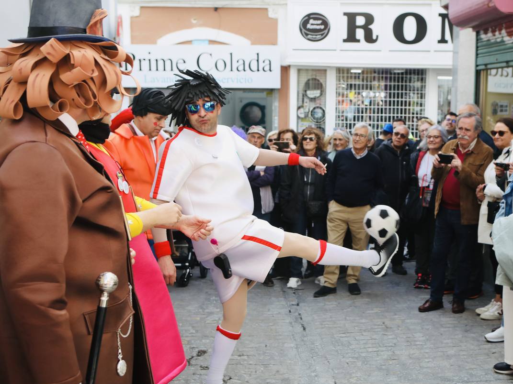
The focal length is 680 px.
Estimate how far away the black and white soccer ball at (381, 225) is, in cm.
468.0
